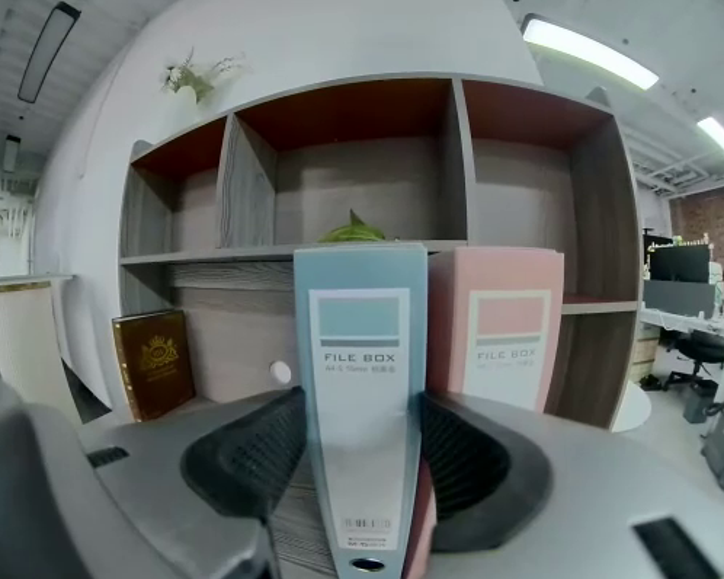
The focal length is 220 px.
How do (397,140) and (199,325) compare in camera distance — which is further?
(199,325)

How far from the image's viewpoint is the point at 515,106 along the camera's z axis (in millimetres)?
206

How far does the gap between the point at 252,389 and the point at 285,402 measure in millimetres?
431

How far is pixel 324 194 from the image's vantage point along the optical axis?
14.09 inches

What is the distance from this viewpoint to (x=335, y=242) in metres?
0.244

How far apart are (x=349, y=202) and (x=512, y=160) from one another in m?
0.289

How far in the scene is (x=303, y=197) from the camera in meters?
0.365

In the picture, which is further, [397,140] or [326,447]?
[397,140]

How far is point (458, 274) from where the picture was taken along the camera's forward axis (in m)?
0.087

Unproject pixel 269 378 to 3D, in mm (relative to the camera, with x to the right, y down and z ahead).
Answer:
(-187, 181, 410)

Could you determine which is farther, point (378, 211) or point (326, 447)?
point (378, 211)

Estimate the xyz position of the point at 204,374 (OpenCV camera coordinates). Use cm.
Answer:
(-37.5, 20.3, 44.2)

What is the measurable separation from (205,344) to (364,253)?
515mm

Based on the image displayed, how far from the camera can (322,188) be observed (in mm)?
358

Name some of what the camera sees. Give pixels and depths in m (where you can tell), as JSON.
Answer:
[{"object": "pink file box", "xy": [511, 335], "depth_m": 0.084}, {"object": "blue file box", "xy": [358, 357], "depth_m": 0.089}, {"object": "wooden shelf", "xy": [308, 568]}]

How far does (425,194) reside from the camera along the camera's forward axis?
32.8 centimetres

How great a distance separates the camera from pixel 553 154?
0.900 feet

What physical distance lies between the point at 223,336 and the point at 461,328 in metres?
0.483
